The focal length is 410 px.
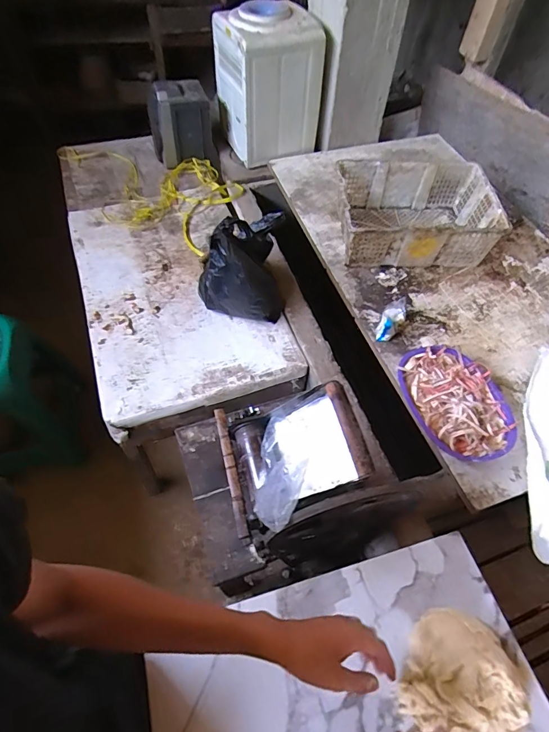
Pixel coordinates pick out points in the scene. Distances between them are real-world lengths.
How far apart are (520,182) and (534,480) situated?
3.855ft

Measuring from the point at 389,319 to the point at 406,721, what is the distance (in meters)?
0.835

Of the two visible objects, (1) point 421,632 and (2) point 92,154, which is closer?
(1) point 421,632

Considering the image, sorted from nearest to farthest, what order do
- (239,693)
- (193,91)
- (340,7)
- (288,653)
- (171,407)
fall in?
(288,653) < (239,693) < (171,407) < (340,7) < (193,91)

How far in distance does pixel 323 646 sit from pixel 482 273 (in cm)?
122.9

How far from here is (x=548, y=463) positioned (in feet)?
2.876

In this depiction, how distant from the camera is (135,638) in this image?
404 mm

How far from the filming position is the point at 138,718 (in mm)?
489

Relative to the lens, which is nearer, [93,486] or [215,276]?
[215,276]

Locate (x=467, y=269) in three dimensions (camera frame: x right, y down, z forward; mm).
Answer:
(622, -311, 1331)

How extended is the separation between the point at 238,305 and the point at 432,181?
2.765ft

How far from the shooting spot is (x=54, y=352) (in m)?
1.632

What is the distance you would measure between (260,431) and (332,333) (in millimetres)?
625

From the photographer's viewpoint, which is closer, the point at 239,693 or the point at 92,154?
the point at 239,693

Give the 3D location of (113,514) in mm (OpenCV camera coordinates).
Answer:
(-563, 520, 1440)

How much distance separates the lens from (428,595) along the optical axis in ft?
1.982

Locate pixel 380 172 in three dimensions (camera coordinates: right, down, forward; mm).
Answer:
(360, -657, 1402)

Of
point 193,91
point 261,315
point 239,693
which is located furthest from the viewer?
point 193,91

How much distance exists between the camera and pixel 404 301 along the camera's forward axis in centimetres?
116.6

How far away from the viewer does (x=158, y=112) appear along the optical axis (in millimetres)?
1600

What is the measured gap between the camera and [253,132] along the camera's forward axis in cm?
154.3

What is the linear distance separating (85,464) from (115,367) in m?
0.581

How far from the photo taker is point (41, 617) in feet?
1.227
